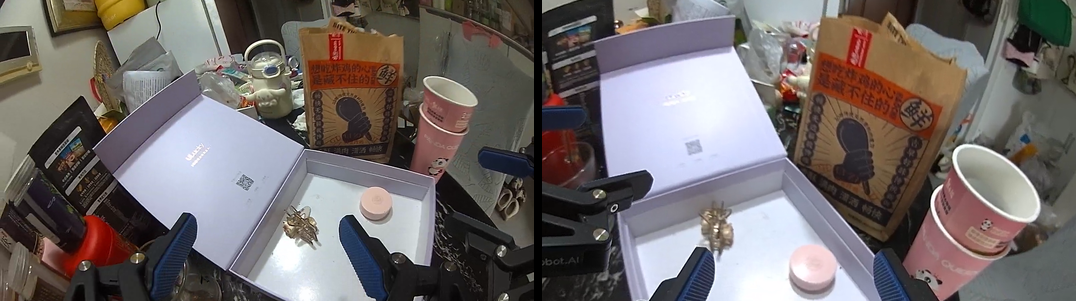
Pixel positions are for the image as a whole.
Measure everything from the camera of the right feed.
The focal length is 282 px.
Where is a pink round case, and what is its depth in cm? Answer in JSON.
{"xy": [812, 268], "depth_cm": 28.1}
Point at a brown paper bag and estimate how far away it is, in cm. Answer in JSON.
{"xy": [872, 133], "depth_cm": 28.7}
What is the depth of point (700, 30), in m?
0.378
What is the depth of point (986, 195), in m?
0.216
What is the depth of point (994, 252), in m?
0.174
